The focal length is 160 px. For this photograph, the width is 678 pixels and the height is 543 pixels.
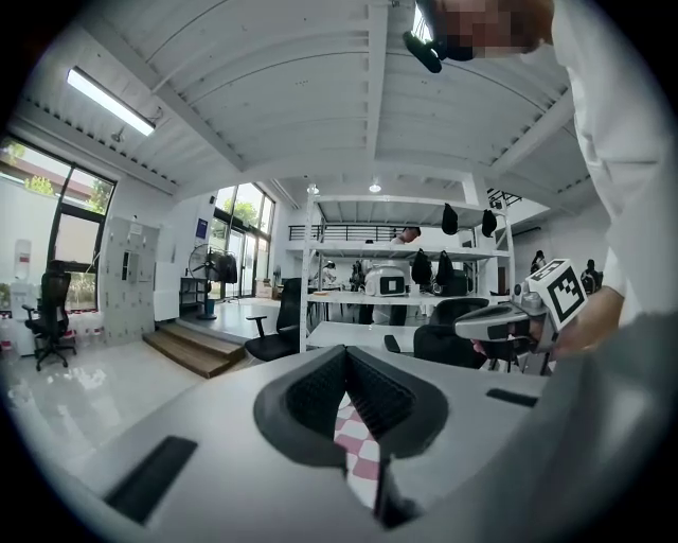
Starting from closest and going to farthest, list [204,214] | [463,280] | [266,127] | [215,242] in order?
1. [463,280]
2. [266,127]
3. [204,214]
4. [215,242]

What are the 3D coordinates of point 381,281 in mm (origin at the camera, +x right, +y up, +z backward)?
(322, -102, -1259)

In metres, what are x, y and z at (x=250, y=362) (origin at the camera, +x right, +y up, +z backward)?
(-1.162, -1.186, -1.695)

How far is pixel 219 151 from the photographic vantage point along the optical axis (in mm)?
1418

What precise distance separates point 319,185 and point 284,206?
6.338ft

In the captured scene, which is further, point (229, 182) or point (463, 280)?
point (229, 182)

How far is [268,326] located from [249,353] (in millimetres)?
668

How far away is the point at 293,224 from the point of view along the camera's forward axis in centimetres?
716.2

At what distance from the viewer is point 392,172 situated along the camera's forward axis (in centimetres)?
185.4

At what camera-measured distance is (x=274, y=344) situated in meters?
1.44

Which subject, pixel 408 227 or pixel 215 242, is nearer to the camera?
pixel 408 227

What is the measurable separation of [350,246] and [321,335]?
79.9cm

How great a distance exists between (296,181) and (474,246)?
6505mm

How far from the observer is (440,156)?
1.67 metres

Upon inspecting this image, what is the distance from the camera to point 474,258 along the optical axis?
137.4 cm

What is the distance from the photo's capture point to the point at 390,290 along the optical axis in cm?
127.0

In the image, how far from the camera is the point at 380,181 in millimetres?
5914

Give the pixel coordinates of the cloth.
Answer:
[360, 450]
